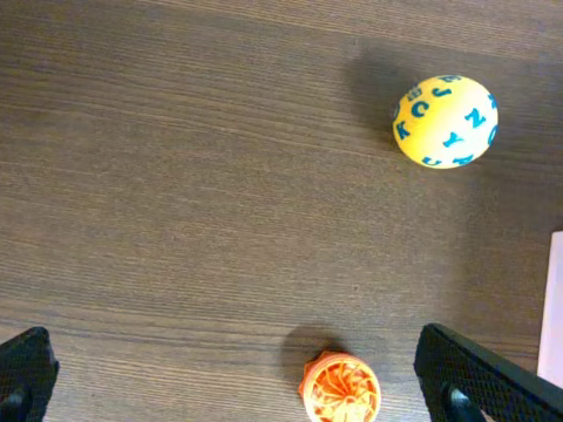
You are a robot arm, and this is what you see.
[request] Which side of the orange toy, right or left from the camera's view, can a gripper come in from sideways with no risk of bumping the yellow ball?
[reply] left
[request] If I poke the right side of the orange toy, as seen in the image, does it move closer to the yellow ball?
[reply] no
